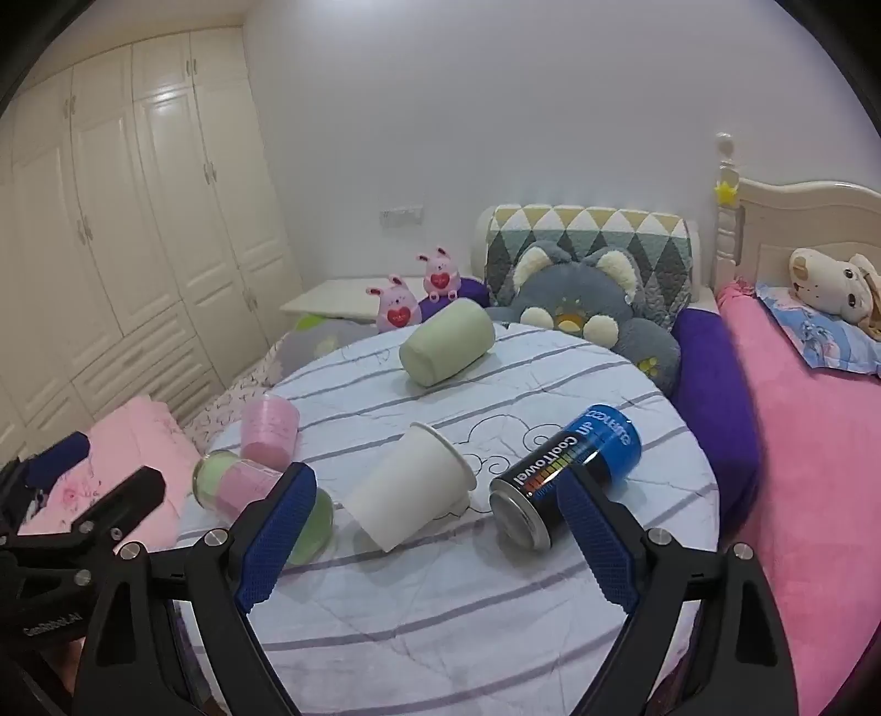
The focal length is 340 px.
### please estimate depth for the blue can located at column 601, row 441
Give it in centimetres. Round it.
22 cm

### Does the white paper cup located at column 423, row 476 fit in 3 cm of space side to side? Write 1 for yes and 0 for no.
0

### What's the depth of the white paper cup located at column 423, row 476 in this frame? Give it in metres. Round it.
0.23 m

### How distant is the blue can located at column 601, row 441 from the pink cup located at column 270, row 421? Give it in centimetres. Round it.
31 cm

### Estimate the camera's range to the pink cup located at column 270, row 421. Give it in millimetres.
324 mm

